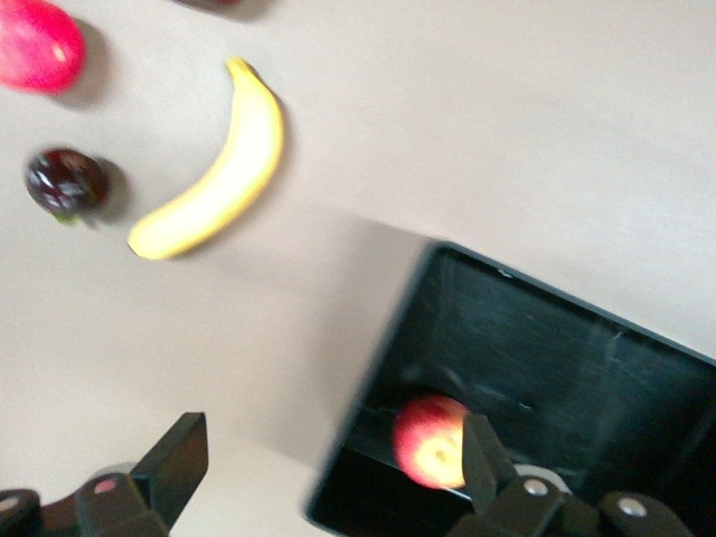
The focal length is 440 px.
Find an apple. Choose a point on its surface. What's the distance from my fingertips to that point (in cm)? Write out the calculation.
Where the fingertips would meet: at (334, 437), depth ≈ 16.4 cm
Apple: at (429, 424), depth ≈ 35.3 cm
Forward = object depth - fingertip depth = 35.3 - 16.4 = 18.9 cm
Right of the fingertips ≈ 6.5 cm
Down from the fingertips ≈ 6.1 cm
Straight-line distance = sqrt(forward^2 + right^2 + down^2) = sqrt(18.9^2 + 6.5^2 + 6.1^2) = 20.9 cm
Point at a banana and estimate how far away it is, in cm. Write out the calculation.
Pixel: (247, 161)
Opposite edges: (170, 256), (267, 87)
Apparent size = sqrt((267 - 170)^2 + (256 - 87)^2) = 195 px
Actual size ≈ 16.7 cm
Distance = focal length * actual size / apparent size = 440 * 16.7 / 195 = 37.7 cm
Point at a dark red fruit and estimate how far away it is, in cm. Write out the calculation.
Pixel: (68, 184)
Opposite edges: (47, 209), (86, 155)
Apparent size = sqrt((86 - 47)^2 + (209 - 155)^2) = 67 px
Actual size ≈ 5.4 cm
Distance = focal length * actual size / apparent size = 440 * 5.4 / 67 = 35.5 cm
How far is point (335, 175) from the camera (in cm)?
38.0
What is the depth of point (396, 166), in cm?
37.4
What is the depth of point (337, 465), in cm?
40.2
